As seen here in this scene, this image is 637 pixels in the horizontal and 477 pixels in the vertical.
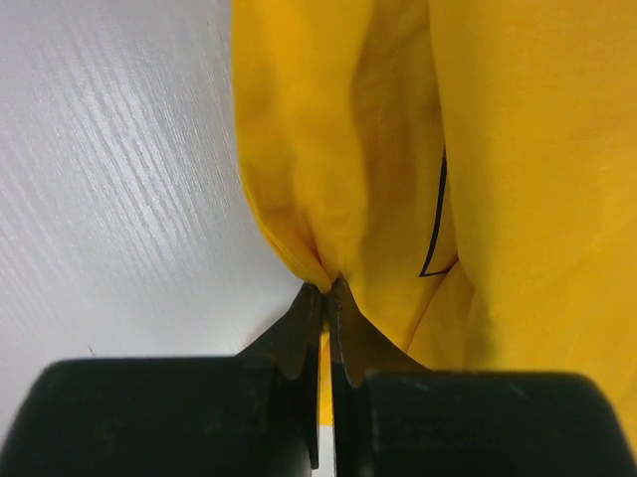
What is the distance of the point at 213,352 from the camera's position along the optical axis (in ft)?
0.526

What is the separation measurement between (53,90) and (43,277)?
0.067 metres

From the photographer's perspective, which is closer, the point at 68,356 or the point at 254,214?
the point at 254,214

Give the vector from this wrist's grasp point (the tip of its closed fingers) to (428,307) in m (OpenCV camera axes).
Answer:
(0.040, 0.008, 0.002)

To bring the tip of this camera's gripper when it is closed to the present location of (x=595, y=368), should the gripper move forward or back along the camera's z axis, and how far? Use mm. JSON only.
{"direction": "forward", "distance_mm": 26}

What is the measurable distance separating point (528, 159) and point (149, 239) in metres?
0.123

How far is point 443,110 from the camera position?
0.113 metres

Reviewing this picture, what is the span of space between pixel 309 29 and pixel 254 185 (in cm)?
4.6

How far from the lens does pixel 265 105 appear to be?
109 millimetres

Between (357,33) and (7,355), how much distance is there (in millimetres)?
176

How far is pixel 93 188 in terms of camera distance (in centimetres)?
11.8

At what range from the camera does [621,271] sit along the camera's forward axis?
149mm

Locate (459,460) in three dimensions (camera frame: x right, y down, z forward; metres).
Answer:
(0.010, 0.017, 0.029)

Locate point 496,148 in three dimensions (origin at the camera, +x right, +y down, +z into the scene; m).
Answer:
(0.050, -0.026, 0.113)

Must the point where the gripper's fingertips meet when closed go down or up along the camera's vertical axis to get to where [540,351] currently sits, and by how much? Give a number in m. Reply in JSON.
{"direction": "down", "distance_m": 0.027}

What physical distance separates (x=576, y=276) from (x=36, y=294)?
200 mm

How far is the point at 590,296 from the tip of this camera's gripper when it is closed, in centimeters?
10.6

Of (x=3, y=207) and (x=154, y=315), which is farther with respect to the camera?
(x=154, y=315)

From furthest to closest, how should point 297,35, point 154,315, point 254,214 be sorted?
point 154,315
point 254,214
point 297,35

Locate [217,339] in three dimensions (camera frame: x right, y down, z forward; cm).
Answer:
(-4.3, 4.0, 15.6)

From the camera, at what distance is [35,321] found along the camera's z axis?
0.476 ft

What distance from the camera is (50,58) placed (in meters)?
0.098

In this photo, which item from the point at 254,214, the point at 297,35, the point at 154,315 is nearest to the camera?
the point at 297,35

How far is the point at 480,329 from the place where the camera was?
0.143 m

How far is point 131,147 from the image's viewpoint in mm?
112

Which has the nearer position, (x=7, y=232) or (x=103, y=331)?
(x=7, y=232)
